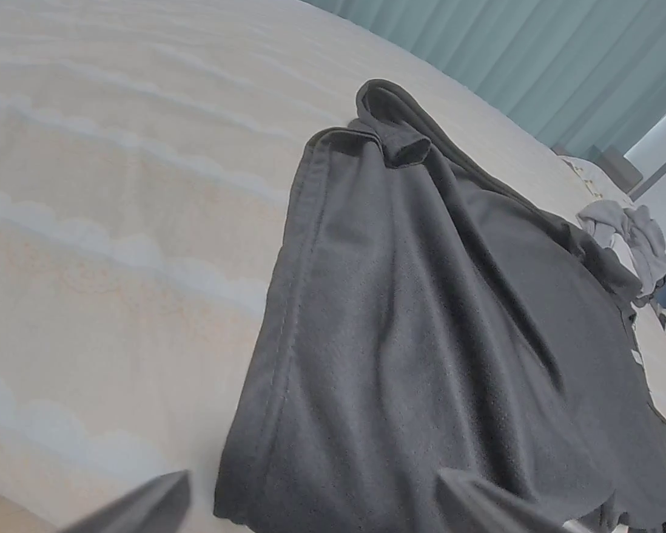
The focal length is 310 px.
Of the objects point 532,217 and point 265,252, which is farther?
point 532,217

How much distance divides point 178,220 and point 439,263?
15.0cm

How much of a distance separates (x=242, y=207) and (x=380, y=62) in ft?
2.011

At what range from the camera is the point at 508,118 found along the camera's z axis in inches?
45.16

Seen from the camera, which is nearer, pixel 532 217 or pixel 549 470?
pixel 549 470

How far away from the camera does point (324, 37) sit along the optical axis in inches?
22.78

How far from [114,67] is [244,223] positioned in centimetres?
21.0

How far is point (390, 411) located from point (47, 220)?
0.171 metres

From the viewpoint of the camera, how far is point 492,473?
118 mm

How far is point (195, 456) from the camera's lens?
8.2 centimetres

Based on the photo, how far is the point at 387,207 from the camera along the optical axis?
20.6cm

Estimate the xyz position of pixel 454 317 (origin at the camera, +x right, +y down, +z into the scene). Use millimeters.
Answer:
(68, 27, 169)

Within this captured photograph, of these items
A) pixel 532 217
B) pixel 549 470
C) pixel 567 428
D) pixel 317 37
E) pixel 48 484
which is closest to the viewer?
pixel 48 484

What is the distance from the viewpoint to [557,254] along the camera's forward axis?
0.344 meters

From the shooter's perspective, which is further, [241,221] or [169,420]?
[241,221]

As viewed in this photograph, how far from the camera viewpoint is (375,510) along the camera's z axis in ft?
0.294

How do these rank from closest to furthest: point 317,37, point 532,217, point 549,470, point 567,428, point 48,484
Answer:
point 48,484, point 549,470, point 567,428, point 532,217, point 317,37

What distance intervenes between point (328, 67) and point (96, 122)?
342 millimetres

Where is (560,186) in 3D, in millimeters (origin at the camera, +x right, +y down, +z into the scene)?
(582, -223, 719)

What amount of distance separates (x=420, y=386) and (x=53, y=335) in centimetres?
14.8

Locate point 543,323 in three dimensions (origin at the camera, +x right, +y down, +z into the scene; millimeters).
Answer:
(167, 39, 220)

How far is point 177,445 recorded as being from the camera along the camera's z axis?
81 mm

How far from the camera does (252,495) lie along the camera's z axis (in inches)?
3.09
